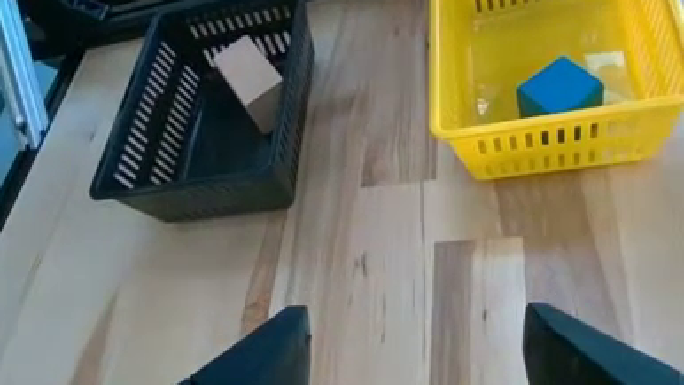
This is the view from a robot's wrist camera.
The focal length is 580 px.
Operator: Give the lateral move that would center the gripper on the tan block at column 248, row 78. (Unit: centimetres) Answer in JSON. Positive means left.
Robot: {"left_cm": 8.7}
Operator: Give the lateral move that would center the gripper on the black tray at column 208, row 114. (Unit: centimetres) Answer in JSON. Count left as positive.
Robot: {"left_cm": 12.5}
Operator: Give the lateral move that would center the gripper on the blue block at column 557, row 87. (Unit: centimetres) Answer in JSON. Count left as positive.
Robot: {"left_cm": -8.2}
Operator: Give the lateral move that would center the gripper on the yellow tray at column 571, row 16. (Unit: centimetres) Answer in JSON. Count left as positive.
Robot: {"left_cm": -11.1}
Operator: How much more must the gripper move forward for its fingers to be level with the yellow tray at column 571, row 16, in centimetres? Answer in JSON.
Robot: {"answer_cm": 27.4}
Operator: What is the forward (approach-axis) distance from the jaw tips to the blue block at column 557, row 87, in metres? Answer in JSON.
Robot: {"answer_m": 0.195}
